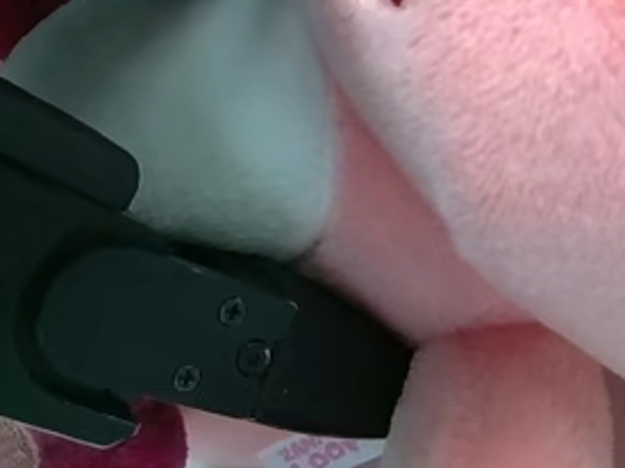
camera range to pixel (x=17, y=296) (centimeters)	8.8
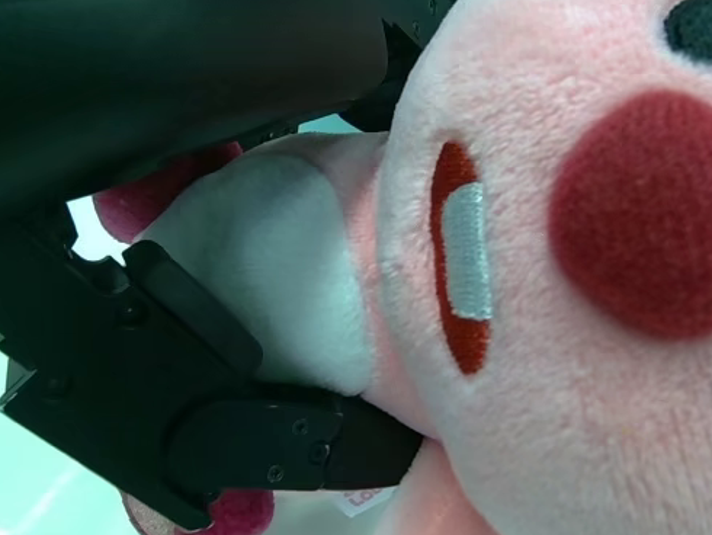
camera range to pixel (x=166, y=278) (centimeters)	8.5
